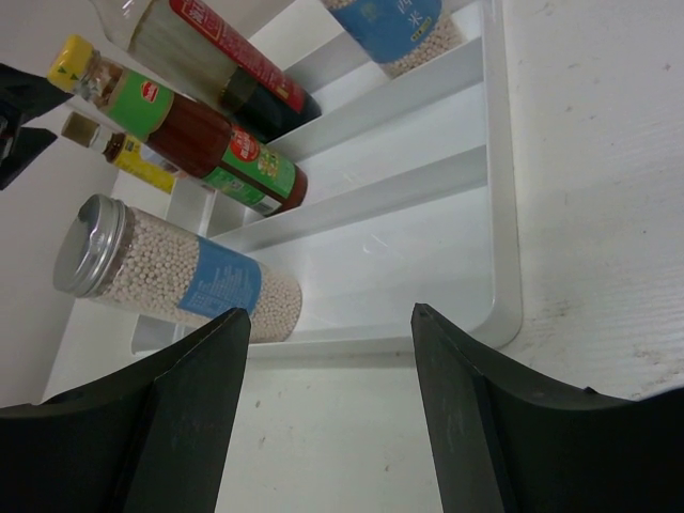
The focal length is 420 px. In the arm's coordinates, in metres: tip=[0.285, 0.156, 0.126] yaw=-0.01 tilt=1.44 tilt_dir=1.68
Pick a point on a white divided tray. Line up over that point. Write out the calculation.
White divided tray: at (404, 221)
Spot straight below the gripper: (470, 373)
Offset right in the picture: about -0.027 m
Offset up in the picture: about 0.106 m
Picture right, in the arm's axes = (cos(yaw), sin(yaw)) = (cos(-0.01), sin(-0.01)) = (1.000, -0.010)
Picture up, in the arm's axes = (-sin(yaw), cos(yaw)) = (0.010, 1.000)
Move = offset right * picture right + offset up * picture up = -0.027 * (1.000, -0.010) + 0.106 * (0.010, 1.000) = (-0.026, 0.106) m
Goal = tip + move = (0.285, 0.156) + (-0.026, 0.106) = (0.259, 0.262) m
Length of the move = sqrt((-0.026)^2 + 0.106^2) = 0.109 m
Lined up before the move (within 0.02 m)? 0.109 >= 0.02, so no
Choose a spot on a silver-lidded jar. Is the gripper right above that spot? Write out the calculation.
Silver-lidded jar: at (126, 259)
Spot straight below the gripper: (470, 373)
Offset right in the picture: about -0.121 m
Offset up in the picture: about 0.056 m
Picture right, in the arm's axes = (cos(yaw), sin(yaw)) = (cos(-0.01), sin(-0.01)) = (1.000, -0.010)
Picture up, in the arm's axes = (-sin(yaw), cos(yaw)) = (0.010, 1.000)
Move = offset right * picture right + offset up * picture up = -0.121 * (1.000, -0.010) + 0.056 * (0.010, 1.000) = (-0.120, 0.057) m
Goal = tip + move = (0.285, 0.156) + (-0.120, 0.057) = (0.165, 0.213) m
Length of the move = sqrt((-0.120)^2 + 0.057^2) = 0.133 m
Lined up (within 0.02 m)? 0.133 >= 0.02, so no
